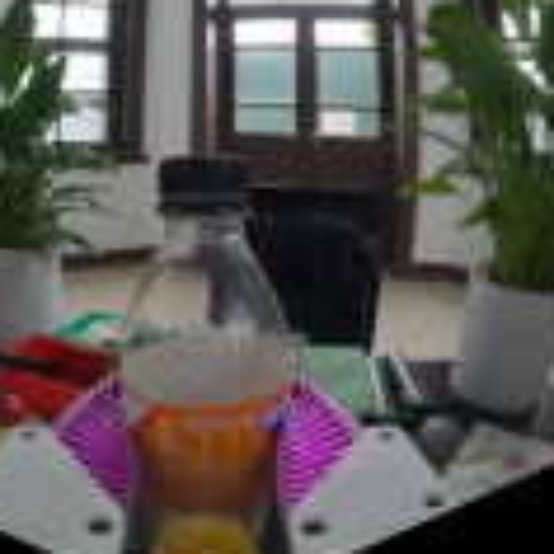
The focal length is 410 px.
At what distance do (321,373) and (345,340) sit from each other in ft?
1.460

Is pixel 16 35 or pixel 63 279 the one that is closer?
pixel 16 35

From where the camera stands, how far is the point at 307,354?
517 millimetres

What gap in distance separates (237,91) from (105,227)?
1.660 meters

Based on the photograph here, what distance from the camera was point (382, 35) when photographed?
9.886 feet

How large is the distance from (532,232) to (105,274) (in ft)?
10.318

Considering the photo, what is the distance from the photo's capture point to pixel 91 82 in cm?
289.0

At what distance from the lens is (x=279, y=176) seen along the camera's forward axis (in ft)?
11.571

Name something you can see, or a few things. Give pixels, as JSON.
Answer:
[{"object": "clear bottle", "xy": [204, 377]}]

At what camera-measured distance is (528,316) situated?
1.290ft

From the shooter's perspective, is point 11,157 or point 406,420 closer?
point 406,420

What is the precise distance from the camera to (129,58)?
2.861 m

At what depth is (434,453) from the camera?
0.333m

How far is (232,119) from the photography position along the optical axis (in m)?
3.415

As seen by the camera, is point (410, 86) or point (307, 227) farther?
point (410, 86)

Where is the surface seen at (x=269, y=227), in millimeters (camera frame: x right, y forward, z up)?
(-15, 915, 109)

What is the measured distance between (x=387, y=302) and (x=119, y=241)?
2.234 m

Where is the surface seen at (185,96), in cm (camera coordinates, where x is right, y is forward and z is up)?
(-72.0, 304.3, 146.1)
